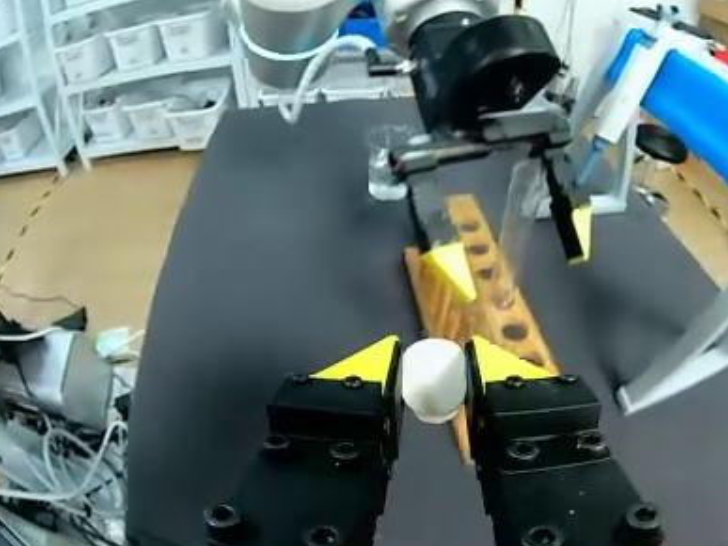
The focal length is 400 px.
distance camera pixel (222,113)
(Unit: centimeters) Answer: 72.5 cm
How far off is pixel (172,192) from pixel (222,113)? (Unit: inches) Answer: 50.5 in
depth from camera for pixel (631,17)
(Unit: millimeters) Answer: 1574 mm
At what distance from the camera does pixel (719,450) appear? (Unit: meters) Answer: 0.241 m
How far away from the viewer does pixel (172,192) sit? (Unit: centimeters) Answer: 181.1 cm
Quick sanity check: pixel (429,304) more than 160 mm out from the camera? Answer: yes
